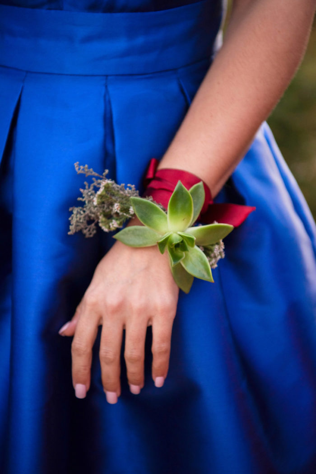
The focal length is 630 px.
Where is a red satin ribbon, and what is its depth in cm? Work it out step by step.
Position in the image: (210, 209)
Edge pixels: (146, 173), (245, 219)
Span in pixels = √((245 - 146)² + (219 - 173)²) = 109 px
Physical span ≈ 10.8 cm
Distance = focal length × physical span / span in pixels = 630 × 10.8 / 109 = 62.4 cm
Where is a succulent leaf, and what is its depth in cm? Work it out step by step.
Position in the image: (179, 209)
Edge pixels: (177, 231), (180, 181)
Span in pixels = √((180 - 177)² + (231 - 181)²) = 50 px
Physical span ≈ 4.4 cm
Distance = focal length × physical span / span in pixels = 630 × 4.4 / 50 = 55.4 cm
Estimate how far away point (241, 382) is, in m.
0.651
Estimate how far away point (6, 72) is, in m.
0.666
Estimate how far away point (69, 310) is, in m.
0.639
